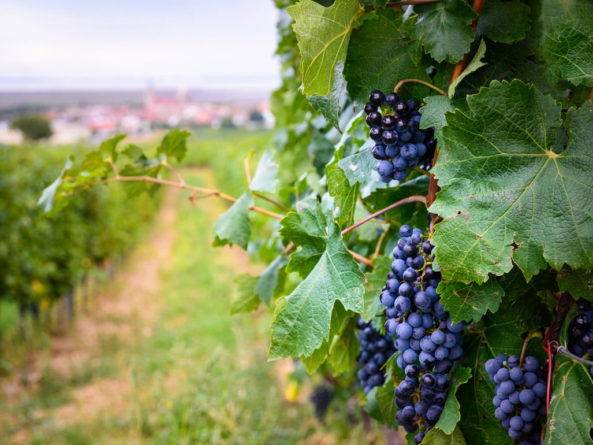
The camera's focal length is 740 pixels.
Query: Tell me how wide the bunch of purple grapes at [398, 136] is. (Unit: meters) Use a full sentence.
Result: To fit around the bunch of purple grapes at [398, 136], the fingers should spread 0.065 m.
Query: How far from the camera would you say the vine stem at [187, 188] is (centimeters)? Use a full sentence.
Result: Seen from the camera, the vine stem at [187, 188] lies at a depth of 101.0 cm.
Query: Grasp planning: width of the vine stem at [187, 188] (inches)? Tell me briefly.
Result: Measured across, the vine stem at [187, 188] comes to 0.2 in.
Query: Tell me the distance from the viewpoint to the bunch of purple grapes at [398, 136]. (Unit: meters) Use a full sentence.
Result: The estimated depth of the bunch of purple grapes at [398, 136] from the camera is 0.748 m.
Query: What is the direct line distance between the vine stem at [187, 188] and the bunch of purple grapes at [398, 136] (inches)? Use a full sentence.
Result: The actual distance between the vine stem at [187, 188] and the bunch of purple grapes at [398, 136] is close to 14.4 in.
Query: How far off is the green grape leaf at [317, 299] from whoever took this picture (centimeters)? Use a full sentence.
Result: The range from the camera to the green grape leaf at [317, 299] is 75.1 cm.
